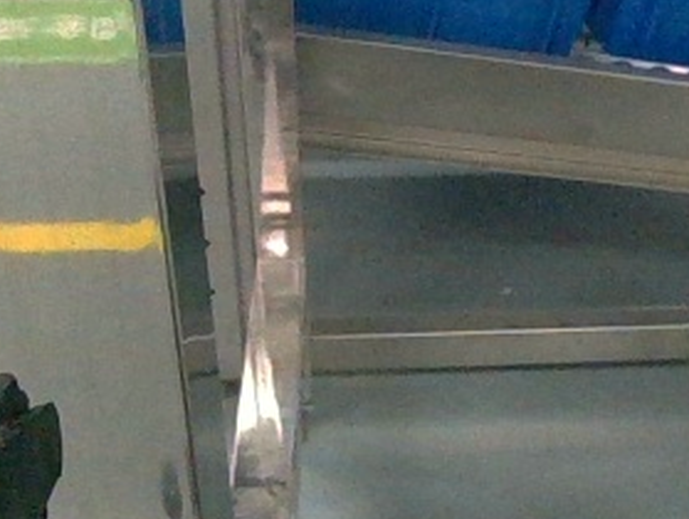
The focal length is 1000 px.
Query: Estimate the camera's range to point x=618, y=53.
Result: 86.8 centimeters
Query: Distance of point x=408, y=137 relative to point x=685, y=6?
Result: 26.6 centimeters
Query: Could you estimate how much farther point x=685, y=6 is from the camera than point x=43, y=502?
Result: 73.7 centimeters
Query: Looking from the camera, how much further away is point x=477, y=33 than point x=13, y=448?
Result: 75.1 centimeters
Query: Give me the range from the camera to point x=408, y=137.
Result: 84.6 centimeters
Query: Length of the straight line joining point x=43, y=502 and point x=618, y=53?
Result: 84.0 centimeters
